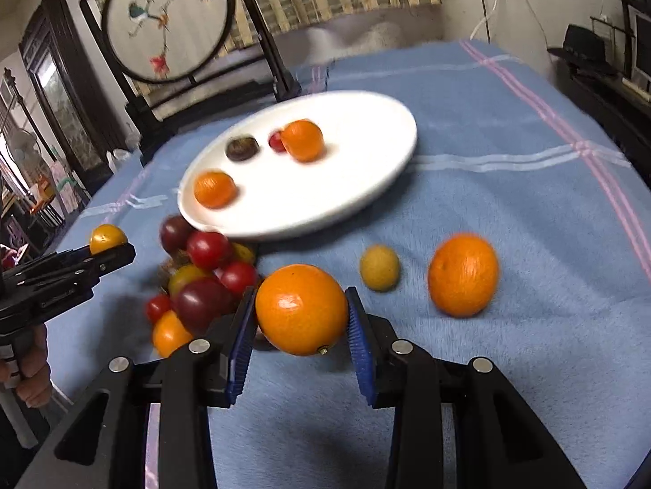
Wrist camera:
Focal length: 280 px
required jaw opening for the orange located at column 301, row 307: 1.4 inches.
shallower of the yellow-green fruit located at column 378, row 262 and the white plate located at column 286, row 197: The yellow-green fruit.
camera range to the orange located at column 301, row 307: 3.8 inches.
d(the white plate located at column 286, row 197, the orange located at column 301, row 307): 6.7 inches.
